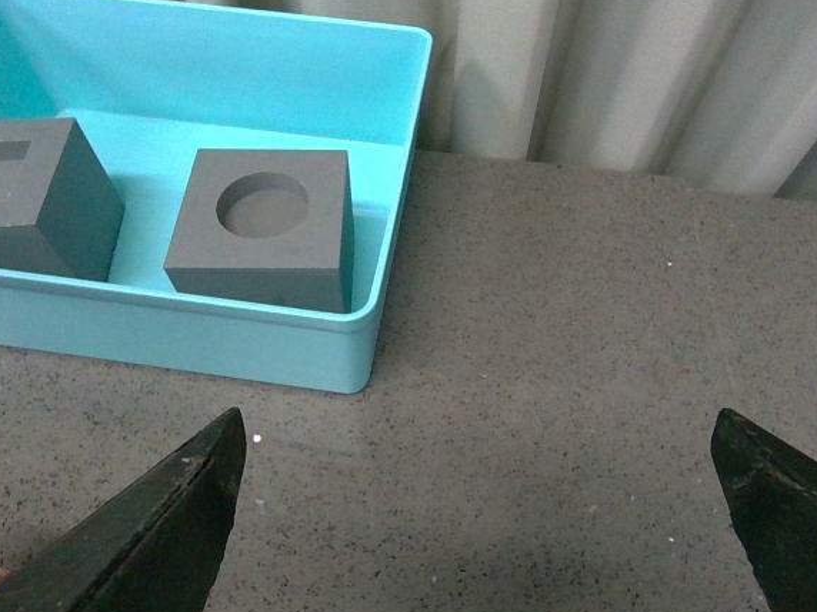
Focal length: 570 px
If this photo were placed immediately to the right of another photo, would the box at (164,82) be closer to the join than to this photo's outer edge? -> yes
Which way should the square-recess cube at (43,210) be pushed to move it toward the middle of the photo, left or right? -> right
